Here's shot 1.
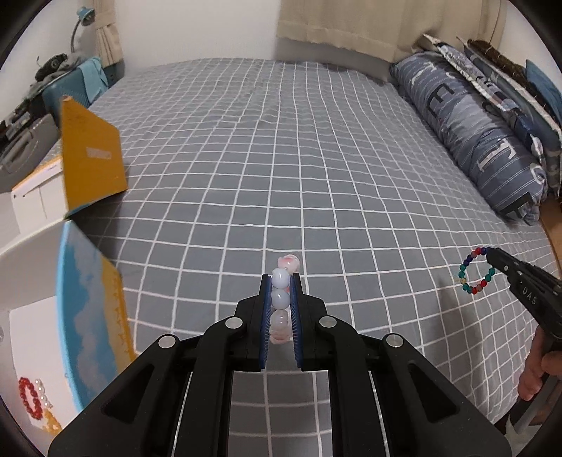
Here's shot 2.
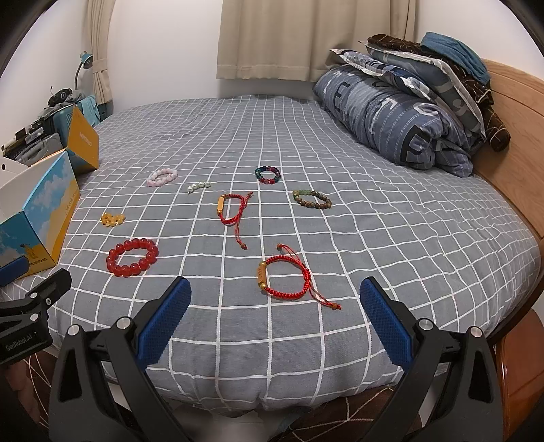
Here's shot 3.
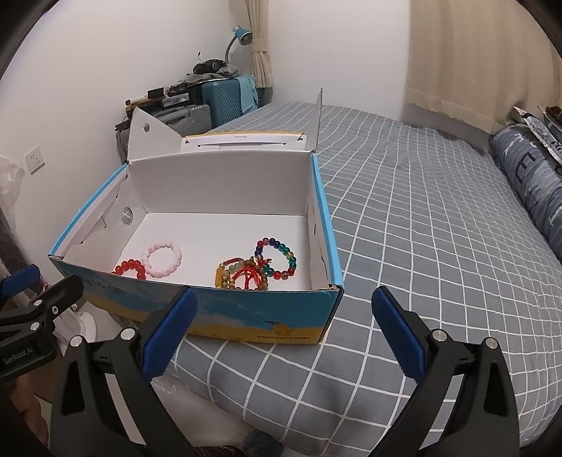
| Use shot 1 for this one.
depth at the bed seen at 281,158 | 0.406 m. |
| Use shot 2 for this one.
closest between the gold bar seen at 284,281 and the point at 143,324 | The point at 143,324. |
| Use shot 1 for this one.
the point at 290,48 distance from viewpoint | 0.750 m. |
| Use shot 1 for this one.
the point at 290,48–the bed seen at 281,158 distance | 0.794 m. |
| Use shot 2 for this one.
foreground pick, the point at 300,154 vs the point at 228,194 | The point at 228,194. |
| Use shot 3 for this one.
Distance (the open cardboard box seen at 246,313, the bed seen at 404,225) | 0.344 m. |
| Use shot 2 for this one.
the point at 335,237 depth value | 0.291 m. |
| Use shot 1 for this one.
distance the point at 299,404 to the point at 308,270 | 0.158 m. |
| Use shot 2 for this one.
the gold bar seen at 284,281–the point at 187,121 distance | 0.948 m. |
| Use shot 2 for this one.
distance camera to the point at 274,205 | 0.340 m. |
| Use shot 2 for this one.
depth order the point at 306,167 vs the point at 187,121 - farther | The point at 187,121. |
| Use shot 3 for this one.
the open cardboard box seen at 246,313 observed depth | 0.163 m. |
